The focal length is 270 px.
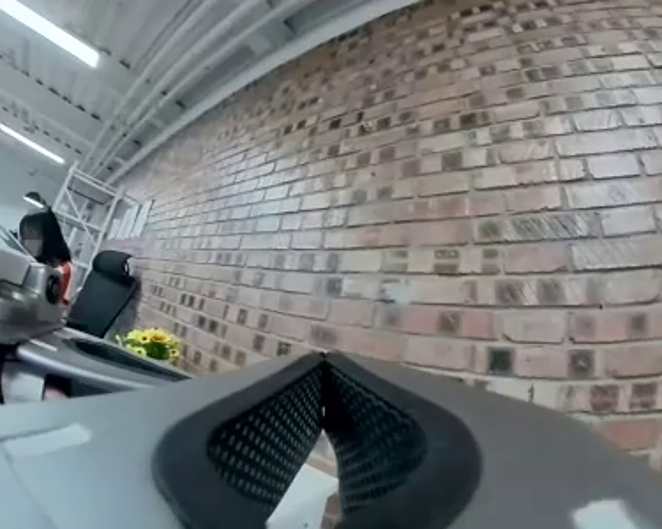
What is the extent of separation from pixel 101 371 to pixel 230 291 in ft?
2.56

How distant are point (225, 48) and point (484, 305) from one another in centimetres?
180.7

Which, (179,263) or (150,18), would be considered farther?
(150,18)

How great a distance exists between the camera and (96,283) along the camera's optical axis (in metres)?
1.27

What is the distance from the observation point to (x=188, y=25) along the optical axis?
1.08 m

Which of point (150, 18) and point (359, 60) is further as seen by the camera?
point (150, 18)

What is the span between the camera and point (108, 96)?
7.217 ft

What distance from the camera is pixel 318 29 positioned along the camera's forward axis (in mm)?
1119

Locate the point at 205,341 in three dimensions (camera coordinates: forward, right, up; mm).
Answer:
(843, -412, -263)

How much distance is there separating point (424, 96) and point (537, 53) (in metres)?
0.34

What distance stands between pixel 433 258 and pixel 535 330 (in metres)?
0.23

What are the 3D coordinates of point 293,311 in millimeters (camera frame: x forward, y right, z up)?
(675, -93, -119)

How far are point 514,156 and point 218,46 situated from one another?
1.98 m

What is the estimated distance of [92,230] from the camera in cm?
229.4

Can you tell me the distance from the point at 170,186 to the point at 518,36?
1.88 m

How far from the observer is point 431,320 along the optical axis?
488 mm

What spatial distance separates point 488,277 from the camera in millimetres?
450

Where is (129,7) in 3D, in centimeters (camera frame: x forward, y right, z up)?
(118.7, -159.4, 192.2)

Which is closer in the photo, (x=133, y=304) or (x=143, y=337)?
(x=143, y=337)

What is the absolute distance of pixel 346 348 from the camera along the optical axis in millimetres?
568

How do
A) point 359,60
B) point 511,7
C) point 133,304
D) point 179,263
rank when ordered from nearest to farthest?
point 511,7, point 359,60, point 179,263, point 133,304

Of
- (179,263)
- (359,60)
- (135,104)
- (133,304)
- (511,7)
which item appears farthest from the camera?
(135,104)

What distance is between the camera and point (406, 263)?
0.55 m
